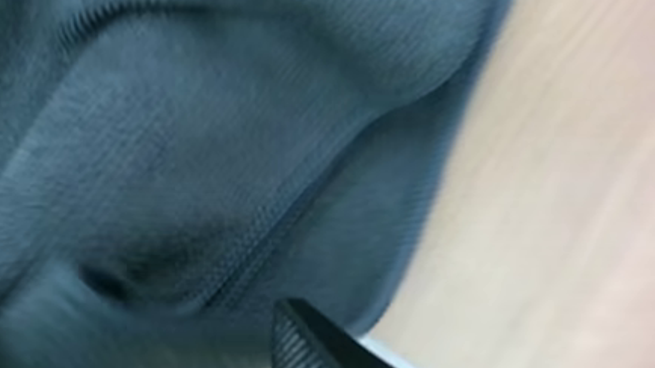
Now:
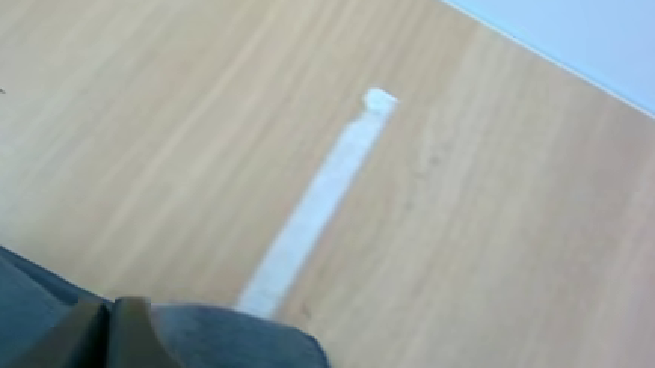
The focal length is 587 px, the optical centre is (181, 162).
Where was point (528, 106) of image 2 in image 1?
out of view
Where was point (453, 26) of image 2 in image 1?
out of view
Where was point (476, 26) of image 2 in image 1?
out of view
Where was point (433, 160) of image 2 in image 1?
out of view
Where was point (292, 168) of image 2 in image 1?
out of view
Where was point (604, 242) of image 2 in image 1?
out of view
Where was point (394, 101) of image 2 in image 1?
out of view
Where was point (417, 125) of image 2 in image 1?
out of view
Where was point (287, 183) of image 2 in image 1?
out of view
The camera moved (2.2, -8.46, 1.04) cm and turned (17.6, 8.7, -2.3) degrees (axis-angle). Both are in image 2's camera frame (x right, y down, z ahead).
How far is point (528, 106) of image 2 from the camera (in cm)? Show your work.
Match in image 1: out of view, so can't triangulate
Depth by eye ≈ 23.8 cm
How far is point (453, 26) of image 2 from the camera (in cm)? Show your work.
Match in image 1: out of view, so can't triangulate
Depth by eye ≈ 25.0 cm
